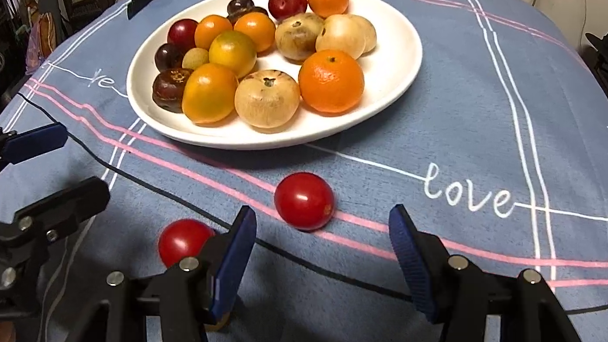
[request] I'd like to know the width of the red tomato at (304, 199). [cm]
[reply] 3.1
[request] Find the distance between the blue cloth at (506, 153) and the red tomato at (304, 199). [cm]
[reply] 14.6
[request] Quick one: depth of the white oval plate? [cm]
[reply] 20.6
